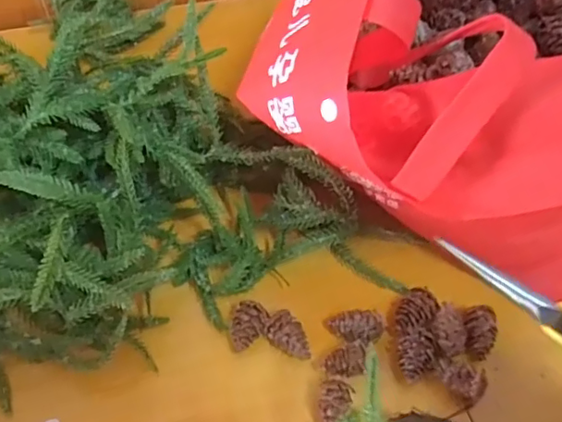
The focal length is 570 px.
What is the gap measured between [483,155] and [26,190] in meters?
0.279

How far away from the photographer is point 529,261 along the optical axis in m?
0.394

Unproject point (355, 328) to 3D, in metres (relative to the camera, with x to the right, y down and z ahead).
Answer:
(0.049, 0.078, 0.383)

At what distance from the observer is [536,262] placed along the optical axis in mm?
392

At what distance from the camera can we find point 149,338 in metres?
0.391

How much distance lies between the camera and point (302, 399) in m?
0.373

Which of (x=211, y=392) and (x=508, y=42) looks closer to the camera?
(x=508, y=42)

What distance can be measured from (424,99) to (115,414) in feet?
0.881

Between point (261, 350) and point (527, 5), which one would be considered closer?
point (261, 350)

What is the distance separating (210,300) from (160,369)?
5.8 centimetres

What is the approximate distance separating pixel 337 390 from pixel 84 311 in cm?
16.3

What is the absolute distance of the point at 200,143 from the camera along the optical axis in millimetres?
418

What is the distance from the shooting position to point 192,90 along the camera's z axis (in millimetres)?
412

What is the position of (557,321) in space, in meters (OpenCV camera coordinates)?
(0.108, 0.043, 0.232)

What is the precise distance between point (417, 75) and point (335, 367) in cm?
18.7

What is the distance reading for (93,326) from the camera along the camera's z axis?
36.0cm

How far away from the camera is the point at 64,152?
38.5 centimetres

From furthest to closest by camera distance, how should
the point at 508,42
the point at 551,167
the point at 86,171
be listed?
the point at 86,171, the point at 551,167, the point at 508,42

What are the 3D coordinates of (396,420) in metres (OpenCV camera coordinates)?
(0.069, 0.126, 0.349)

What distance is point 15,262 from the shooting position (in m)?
0.368

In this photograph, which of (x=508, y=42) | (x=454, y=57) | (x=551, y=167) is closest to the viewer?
(x=508, y=42)

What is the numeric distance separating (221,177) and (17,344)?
196 mm

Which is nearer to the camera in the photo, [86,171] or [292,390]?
[292,390]
